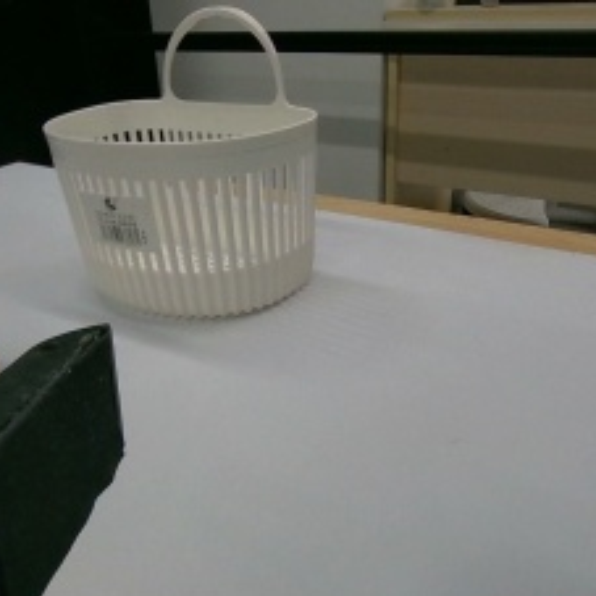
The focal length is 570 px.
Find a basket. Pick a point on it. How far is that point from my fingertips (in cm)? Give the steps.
Where the fingertips would meet: pixel (356, 348), depth ≈ 11.2 cm
Basket: pixel (187, 174), depth ≈ 27.6 cm
Ahead = object depth − fingertip depth = 27.6 − 11.2 = 16.4 cm
Right of the fingertips ≈ -6.8 cm
Down from the fingertips ≈ -7.4 cm
Total distance = √(ahead² + right² + down²) = √(16.4² + (-6.8)² + (-7.4)²) = 19.2 cm
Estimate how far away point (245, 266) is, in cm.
30.9
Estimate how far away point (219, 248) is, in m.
0.30
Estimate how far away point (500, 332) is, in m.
0.30
